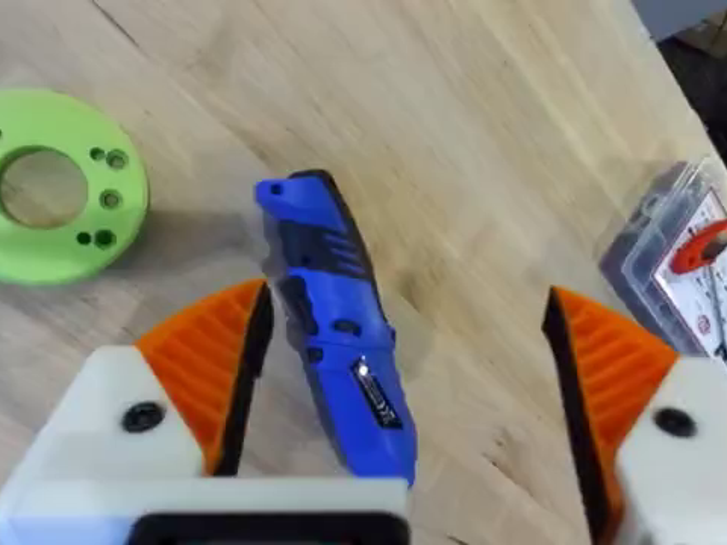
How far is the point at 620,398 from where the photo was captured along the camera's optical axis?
0.126 meters

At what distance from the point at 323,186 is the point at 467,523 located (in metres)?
0.274

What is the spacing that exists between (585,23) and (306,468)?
0.388m

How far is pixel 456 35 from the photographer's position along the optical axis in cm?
37.3

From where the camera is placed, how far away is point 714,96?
1.869 metres

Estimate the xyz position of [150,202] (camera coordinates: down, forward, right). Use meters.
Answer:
(-0.037, 0.299, -0.111)

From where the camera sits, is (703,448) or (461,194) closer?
(703,448)

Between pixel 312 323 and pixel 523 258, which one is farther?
pixel 523 258

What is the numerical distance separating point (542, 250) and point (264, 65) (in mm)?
241

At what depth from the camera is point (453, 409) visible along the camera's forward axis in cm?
39.4

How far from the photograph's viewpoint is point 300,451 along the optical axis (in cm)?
34.6

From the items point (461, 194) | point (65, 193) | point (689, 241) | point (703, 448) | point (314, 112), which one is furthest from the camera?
point (689, 241)

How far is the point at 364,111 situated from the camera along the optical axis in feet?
1.140

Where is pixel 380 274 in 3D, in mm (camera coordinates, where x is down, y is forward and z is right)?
(1, 361, 12)

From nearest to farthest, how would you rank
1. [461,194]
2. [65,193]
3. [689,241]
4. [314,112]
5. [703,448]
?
1. [703,448]
2. [65,193]
3. [314,112]
4. [461,194]
5. [689,241]

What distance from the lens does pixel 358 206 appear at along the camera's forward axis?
35.1 centimetres

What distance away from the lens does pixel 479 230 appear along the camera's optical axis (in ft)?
1.287

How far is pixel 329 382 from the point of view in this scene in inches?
11.16

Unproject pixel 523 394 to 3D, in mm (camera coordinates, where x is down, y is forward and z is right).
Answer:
(94, 421, 123)

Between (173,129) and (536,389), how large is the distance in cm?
31.6

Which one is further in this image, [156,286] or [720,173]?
[720,173]

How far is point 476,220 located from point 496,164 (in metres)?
0.044

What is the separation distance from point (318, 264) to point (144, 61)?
13.9cm
